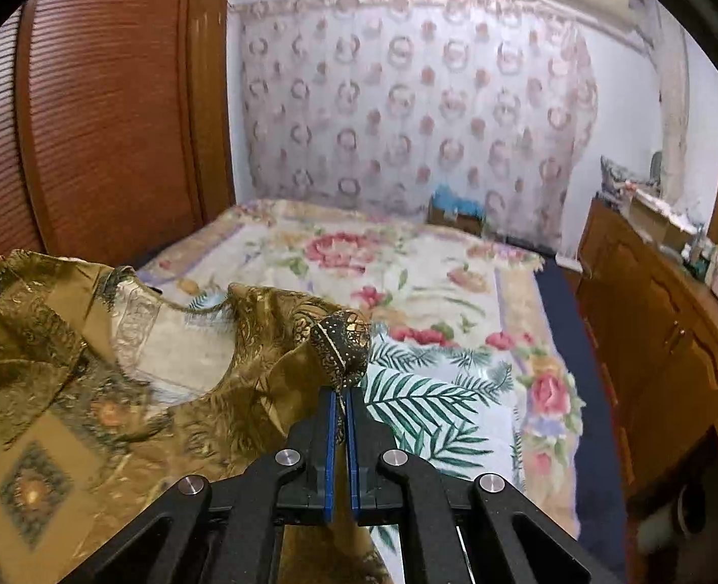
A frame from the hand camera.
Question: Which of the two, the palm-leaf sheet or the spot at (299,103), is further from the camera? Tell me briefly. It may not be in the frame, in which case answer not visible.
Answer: The spot at (299,103) lies farther out.

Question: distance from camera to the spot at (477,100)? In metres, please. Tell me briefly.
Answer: The camera is 1.48 m from the spot at (477,100).

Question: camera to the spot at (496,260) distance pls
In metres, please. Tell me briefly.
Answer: The spot at (496,260) sits about 1.11 m away.

